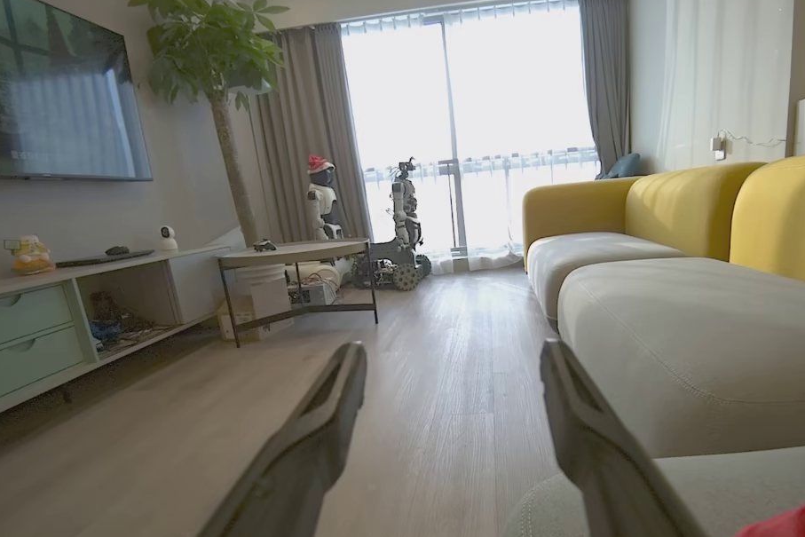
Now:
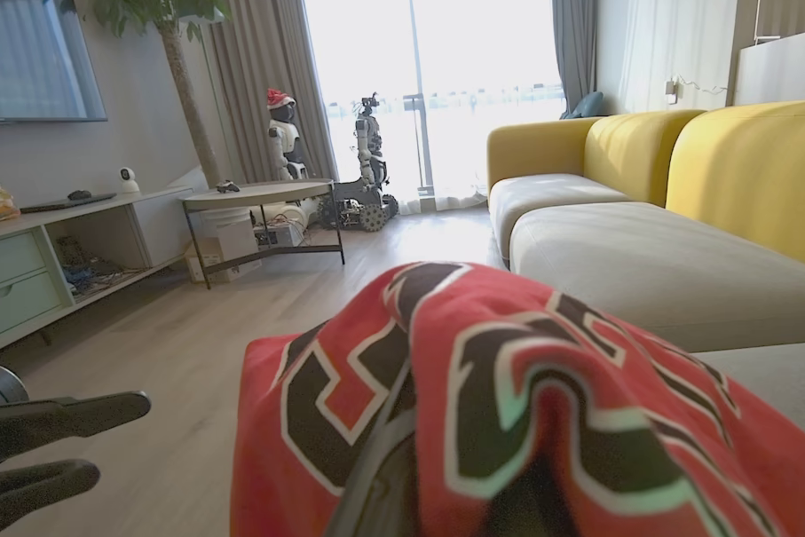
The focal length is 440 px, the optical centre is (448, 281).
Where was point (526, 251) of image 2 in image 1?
[584, 309]
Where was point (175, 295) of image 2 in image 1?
[203, 353]
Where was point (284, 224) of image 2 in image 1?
[318, 282]
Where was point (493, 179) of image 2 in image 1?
[530, 239]
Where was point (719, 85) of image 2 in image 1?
[776, 138]
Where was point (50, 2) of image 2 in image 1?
[110, 72]
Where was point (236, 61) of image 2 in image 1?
[279, 129]
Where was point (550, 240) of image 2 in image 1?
[615, 296]
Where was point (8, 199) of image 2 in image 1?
[44, 252]
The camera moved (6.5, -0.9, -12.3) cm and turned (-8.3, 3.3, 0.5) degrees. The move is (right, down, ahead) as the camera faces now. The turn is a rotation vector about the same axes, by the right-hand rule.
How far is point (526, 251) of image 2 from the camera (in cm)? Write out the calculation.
Match in image 1: (584, 309)
Lens distortion: small
With the camera's turn undone = (584, 309) rotated by (8.3, -3.3, -0.5) degrees = (557, 244)
Shift in x = 557 - 526 = 31 px
Pixels from centre = 557 - 448 = 109 px
Depth = (focal length * move right - pixels from centre * move ahead) / shift = (440 * 6.5 - 109 * (-12.3)) / 31 = (2860 - (-1340.7)) / 31 = 4200.7 / 31 = 135.5 cm
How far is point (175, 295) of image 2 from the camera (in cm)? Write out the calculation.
Match in image 1: (203, 353)
Lens distortion: small
With the camera's turn undone = (203, 353) rotated by (8.3, -3.3, -0.5) degrees = (173, 292)
Shift in y = 292 - 295 = -3 px, too small to triangulate
Estimated depth ~ 221.5 cm
